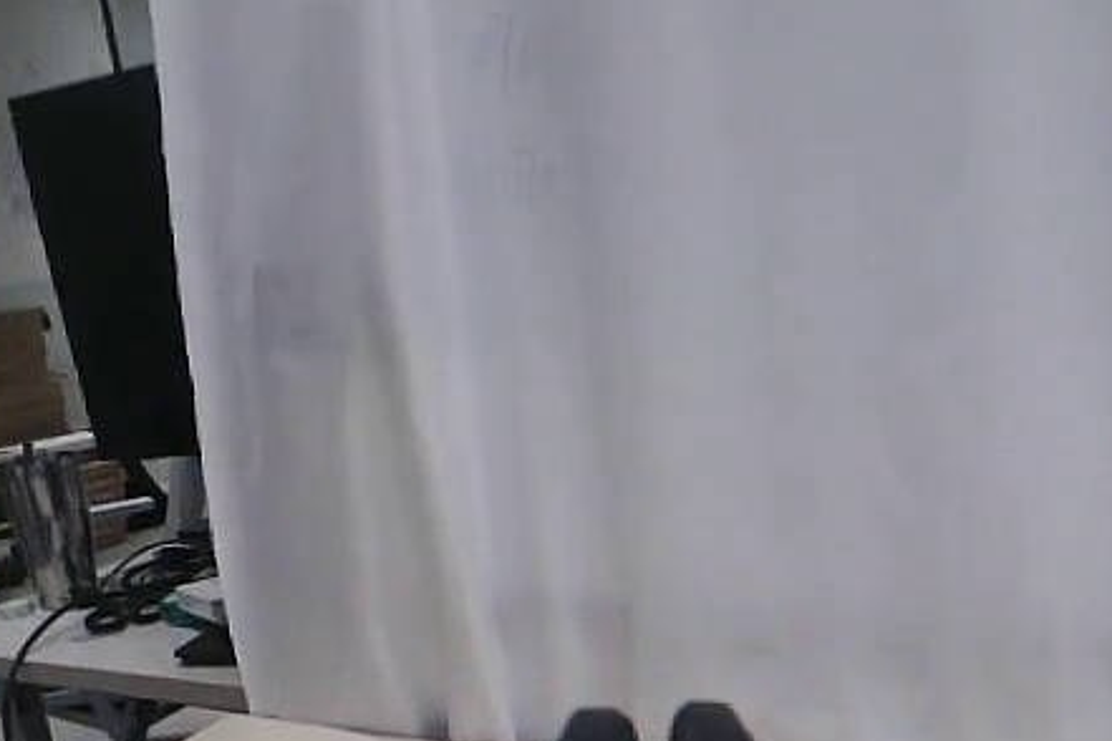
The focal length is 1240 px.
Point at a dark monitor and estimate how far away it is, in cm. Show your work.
Pixel: (89, 134)
Opposite edges: (81, 82), (155, 455)
Size in pixels = √((155 - 81)² + (455 - 82)²) = 380 px
Real size ≈ 38.6 cm
Depth = focal length · real size / size in pixels = 1240 · 38.6 / 380 = 126.0 cm
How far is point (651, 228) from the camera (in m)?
0.753
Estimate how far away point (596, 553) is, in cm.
84.1
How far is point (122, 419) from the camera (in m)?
1.377
